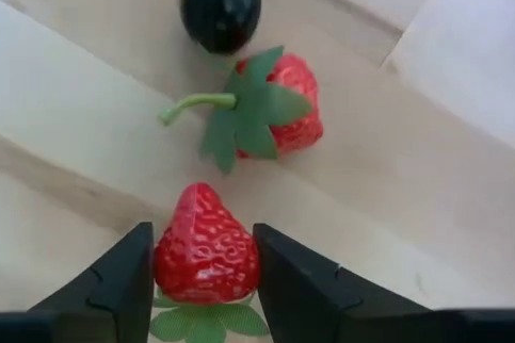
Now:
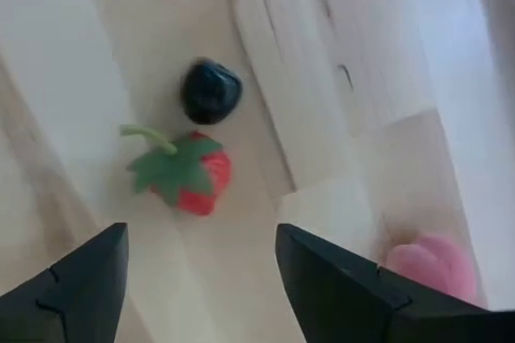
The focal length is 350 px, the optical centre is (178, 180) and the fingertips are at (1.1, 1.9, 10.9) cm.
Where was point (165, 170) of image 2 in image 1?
[239, 125]
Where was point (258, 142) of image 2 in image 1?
[315, 16]
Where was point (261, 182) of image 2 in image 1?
[354, 56]
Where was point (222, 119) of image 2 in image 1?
[257, 23]
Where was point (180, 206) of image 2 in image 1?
[282, 147]
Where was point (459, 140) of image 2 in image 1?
out of view
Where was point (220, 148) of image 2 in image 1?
[281, 52]
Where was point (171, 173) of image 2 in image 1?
[246, 123]
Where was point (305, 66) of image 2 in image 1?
out of view
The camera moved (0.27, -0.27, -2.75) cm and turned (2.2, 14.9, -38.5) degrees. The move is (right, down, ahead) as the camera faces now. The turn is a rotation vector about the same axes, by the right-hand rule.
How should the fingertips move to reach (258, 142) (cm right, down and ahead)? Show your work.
Same point in image 1: (315, 16)
Lens distortion: small
With the camera's turn undone = (315, 16) rotated by (-2.2, -14.9, 38.5) degrees = (282, 126)
Disparity in x = 282 − 258 = 24 px
Pixels from centre = 282 − 178 = 104 px
Depth = (focal length × move right − pixels from centre × move ahead) / disparity = (350 × 0.27 − 104 × (-2.75)) / 24 = (94.5 − (-286)) / 24 = 380.5 / 24 = 15.9 cm
Right of the camera = (x − centre x) × depth / focal length = (258 − 178) × 15.9 / 350 = 3.6 cm
Down from the camera = (y − centre y) × depth / focal length = (142 − 180) × 15.9 / 350 = -1.7 cm
Offset = (right, down, depth) − fingertips = (3.6, -1.7, 15.9) − (1.1, 1.9, 10.9) = (2.5, -3.6, 5.0) cm
Between the fingers? no
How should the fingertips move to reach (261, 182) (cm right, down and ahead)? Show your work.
Same point in image 1: (354, 56)
Lens distortion: small
With the camera's turn undone = (354, 56) rotated by (-2.2, -14.9, 38.5) degrees = (285, 176)
Disparity in x = 285 − 261 = 24 px
Pixels from centre = 285 − 178 = 107 px
Depth = (focal length × move right − pixels from centre × move ahead) / disparity = (350 × 0.27 − 107 × (-2.75)) / 24 = (94.5 − (-294.25)) / 24 = 388.75 / 24 = 16.2 cm
Right of the camera = (x − centre x) × depth / focal length = (261 − 178) × 16.2 / 350 = 3.8 cm
Down from the camera = (y − centre y) × depth / focal length = (182 − 180) × 16.2 / 350 = 0.1 cm
Offset = (right, down, depth) − fingertips = (3.8, 0.1, 16.2) − (1.1, 1.9, 10.9) = (2.7, -1.8, 5.3) cm
Between the fingers? no
